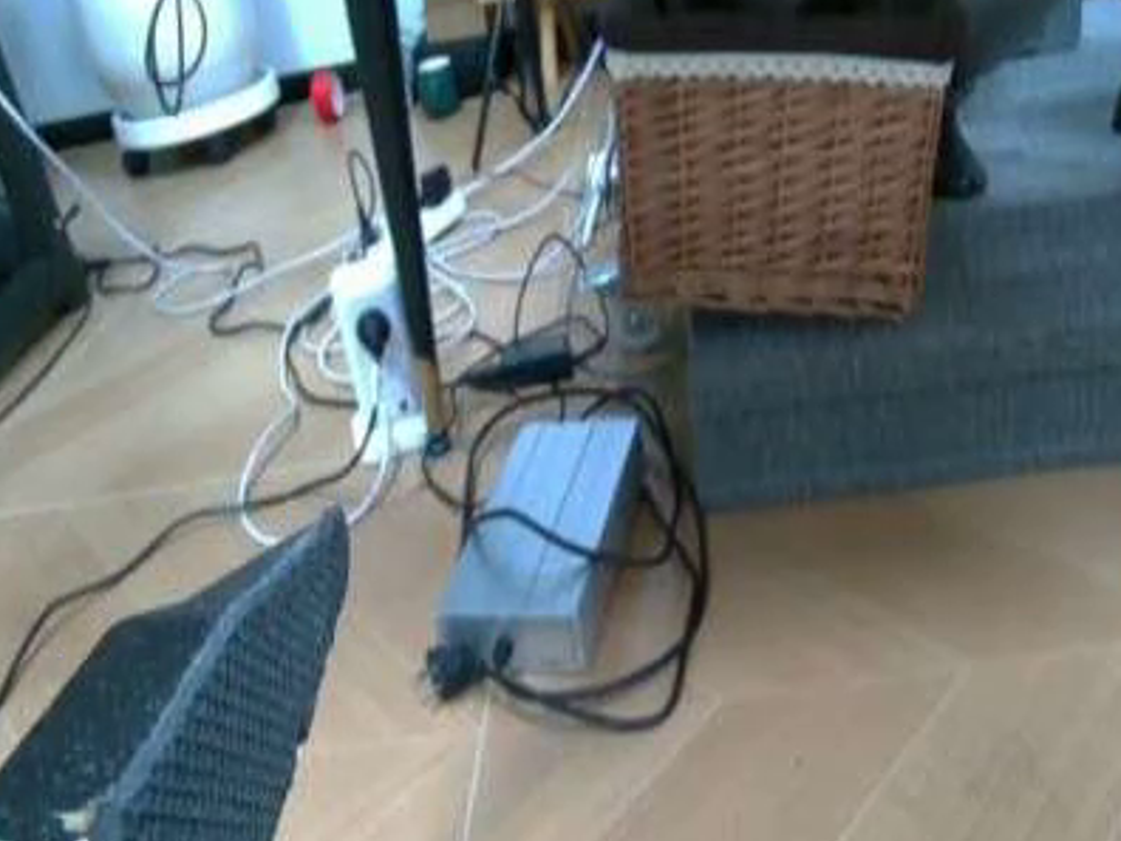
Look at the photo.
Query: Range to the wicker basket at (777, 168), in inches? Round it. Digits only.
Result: 33
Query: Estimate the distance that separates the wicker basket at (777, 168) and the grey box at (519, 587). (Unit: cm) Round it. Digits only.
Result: 37
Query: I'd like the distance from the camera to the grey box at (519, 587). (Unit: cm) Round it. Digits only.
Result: 82
